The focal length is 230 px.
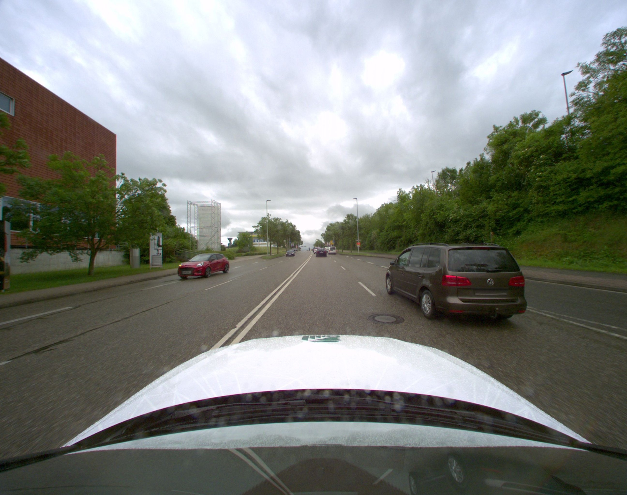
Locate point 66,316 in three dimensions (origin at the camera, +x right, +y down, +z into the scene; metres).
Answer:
(-6.82, 1.88, 6.37)

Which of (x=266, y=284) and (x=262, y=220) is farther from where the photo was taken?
(x=262, y=220)

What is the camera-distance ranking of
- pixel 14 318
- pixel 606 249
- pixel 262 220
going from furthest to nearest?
pixel 262 220 → pixel 606 249 → pixel 14 318

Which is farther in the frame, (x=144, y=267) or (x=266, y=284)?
(x=144, y=267)

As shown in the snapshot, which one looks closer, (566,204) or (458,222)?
(566,204)

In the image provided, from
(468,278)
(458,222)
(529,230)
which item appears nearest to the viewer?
(468,278)

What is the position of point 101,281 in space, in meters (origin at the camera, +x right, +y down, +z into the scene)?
(-12.62, 2.03, 13.70)

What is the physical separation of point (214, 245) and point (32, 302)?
33.7 m

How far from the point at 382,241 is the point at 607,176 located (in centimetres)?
3183

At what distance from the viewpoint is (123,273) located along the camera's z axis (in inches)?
669

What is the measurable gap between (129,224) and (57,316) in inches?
472

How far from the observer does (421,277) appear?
528 centimetres

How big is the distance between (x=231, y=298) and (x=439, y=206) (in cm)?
2161

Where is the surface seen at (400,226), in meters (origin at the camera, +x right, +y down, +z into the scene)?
(14.28, -3.42, 40.51)

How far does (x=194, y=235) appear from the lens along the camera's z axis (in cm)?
3914

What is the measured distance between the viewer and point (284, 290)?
27.5 feet

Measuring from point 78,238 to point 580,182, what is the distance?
30.5 m

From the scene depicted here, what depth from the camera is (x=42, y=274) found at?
53.2 feet

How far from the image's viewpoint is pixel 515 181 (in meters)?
19.6

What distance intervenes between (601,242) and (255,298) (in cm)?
1564

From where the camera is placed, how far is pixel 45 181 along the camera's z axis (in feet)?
44.1

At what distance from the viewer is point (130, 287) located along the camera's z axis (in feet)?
39.4

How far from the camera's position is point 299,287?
9.19m
